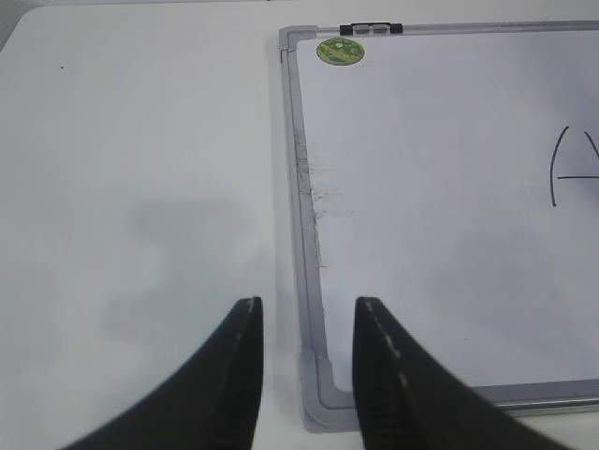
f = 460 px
<question>Guess how far the surface at (x=302, y=415) is from the lens. Answer in centimeters. Digits only.</question>
<answer>28.6</answer>
<question>What distance separates the surface at (x=437, y=298) from the camera (centimeters)? Digits only.</question>
<answer>33.8</answer>
<question>Estimate, in the real 3D scene, the distance from the surface at (x=445, y=74) to the surface at (x=426, y=66). Answer in centimeters. Digits only.</question>
<answer>2.4</answer>
